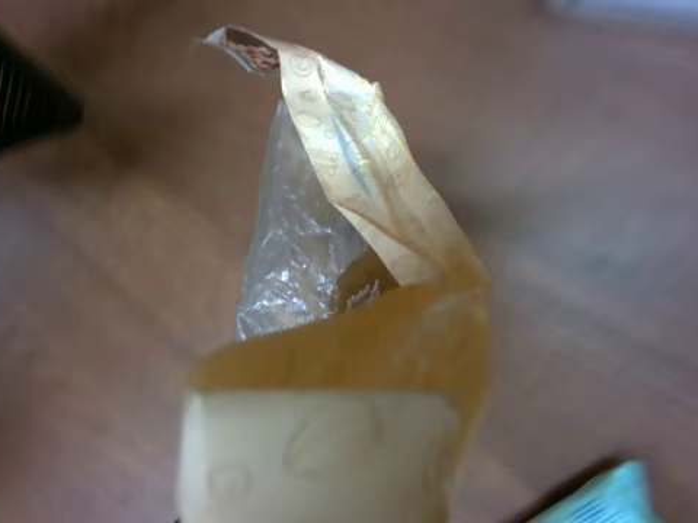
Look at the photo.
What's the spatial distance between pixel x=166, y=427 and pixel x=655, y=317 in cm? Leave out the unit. 30.0
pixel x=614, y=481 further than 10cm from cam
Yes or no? Yes.
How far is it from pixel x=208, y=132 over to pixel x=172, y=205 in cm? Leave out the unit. 5.6
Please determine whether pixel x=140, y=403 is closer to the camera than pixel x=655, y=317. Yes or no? No.
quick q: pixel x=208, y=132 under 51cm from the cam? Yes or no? Yes.
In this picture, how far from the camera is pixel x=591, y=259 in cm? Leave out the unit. 24.9
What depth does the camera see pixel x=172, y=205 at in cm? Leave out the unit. 31.9
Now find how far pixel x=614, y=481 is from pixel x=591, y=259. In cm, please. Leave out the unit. 10.8
